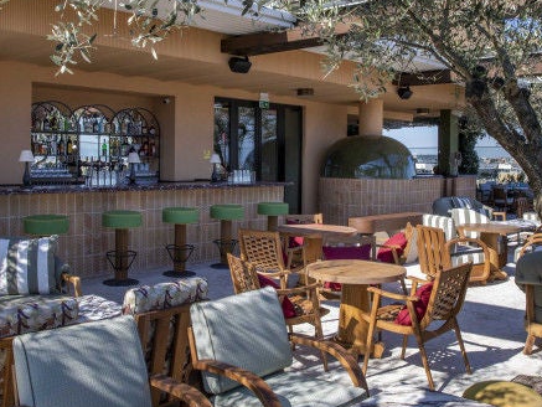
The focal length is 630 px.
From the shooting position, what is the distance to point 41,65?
30.8ft

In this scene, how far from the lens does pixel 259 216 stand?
10984mm

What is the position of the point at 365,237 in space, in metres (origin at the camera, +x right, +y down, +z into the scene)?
(1.20, 0.43, 8.09)

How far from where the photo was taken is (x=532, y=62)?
6528 millimetres

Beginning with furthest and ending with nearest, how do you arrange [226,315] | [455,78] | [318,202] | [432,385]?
[318,202], [455,78], [432,385], [226,315]

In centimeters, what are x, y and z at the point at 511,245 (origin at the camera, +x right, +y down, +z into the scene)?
(473, 81, 1251)

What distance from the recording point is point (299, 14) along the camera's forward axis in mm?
4212

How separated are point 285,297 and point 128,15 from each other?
4.01 m

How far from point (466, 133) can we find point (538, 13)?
12119mm

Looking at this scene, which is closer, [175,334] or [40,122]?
[175,334]

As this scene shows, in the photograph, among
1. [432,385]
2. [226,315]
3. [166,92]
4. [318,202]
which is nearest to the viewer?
[226,315]

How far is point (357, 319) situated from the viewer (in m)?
5.50

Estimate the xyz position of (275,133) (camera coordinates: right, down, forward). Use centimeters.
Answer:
(11, -156, 1405)

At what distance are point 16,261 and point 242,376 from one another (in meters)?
3.35

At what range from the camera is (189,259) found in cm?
991

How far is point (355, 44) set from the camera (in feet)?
17.3

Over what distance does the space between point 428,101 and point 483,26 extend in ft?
33.7

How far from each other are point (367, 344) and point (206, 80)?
685cm

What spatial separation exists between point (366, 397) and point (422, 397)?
0.32 meters

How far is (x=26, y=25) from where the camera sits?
6.89 m

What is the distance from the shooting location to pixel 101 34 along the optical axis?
739cm

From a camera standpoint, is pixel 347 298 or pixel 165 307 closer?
pixel 165 307

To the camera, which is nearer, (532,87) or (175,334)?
(175,334)
